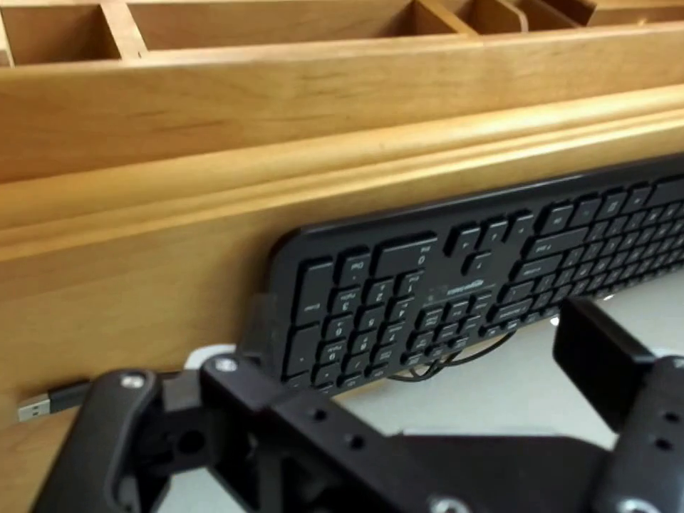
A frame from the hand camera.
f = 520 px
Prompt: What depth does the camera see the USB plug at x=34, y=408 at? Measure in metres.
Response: 0.225 m

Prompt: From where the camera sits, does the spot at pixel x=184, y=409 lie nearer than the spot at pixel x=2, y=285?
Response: yep

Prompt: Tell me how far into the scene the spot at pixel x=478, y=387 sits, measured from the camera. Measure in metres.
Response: 0.486 m

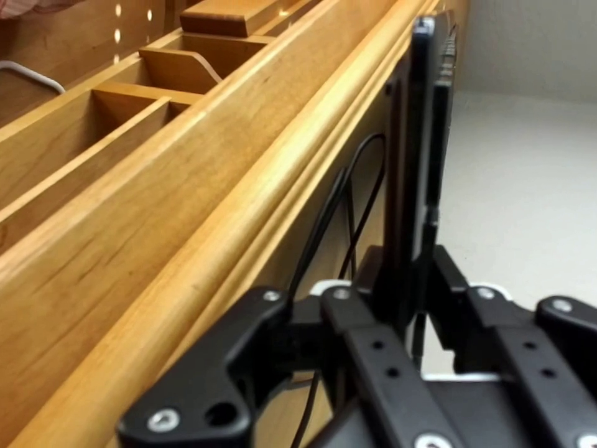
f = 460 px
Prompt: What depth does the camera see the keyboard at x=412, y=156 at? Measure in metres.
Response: 0.126 m

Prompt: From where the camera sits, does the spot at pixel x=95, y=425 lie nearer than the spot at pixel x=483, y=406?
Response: nope

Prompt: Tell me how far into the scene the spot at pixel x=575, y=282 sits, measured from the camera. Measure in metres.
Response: 0.491 m

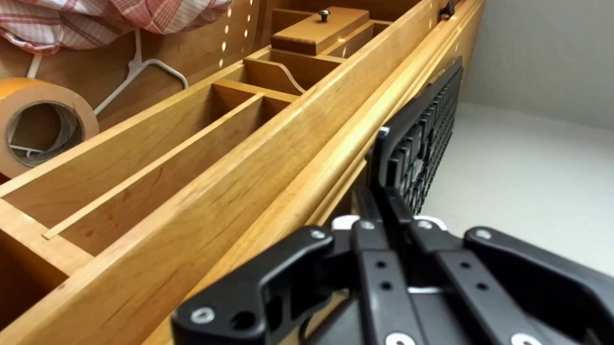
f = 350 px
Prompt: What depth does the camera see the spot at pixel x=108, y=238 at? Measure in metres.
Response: 0.293 m

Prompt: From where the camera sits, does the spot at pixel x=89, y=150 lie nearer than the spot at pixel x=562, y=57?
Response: yep

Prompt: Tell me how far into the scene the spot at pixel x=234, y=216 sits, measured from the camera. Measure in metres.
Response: 0.212 m

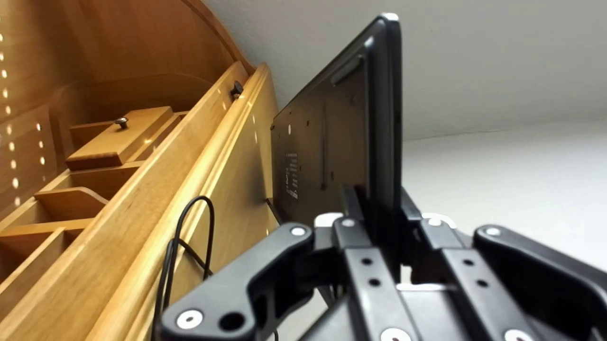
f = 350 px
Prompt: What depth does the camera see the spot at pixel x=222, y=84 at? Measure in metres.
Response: 0.599 m

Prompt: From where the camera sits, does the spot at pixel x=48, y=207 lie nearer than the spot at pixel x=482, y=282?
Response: nope

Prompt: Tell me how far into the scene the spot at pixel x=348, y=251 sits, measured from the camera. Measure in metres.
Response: 0.102 m

